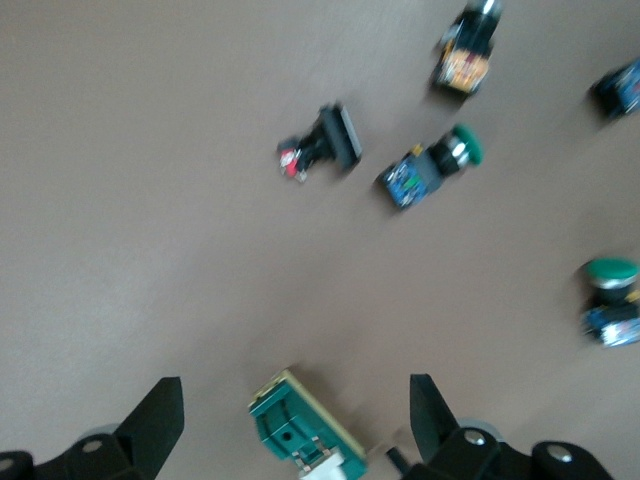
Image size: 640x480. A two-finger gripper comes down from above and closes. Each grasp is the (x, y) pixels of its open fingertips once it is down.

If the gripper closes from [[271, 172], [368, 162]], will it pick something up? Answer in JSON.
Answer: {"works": true}

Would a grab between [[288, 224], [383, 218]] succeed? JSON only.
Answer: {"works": false, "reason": "misses"}

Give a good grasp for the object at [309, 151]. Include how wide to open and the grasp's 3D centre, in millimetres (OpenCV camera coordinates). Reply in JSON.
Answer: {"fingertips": [[315, 94], [330, 187]], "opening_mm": 76, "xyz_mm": [1, -82, 318]}

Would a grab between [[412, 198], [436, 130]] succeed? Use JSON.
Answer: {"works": false, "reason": "finger_hits_object"}

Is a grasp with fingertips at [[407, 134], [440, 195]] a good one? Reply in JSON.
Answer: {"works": true}

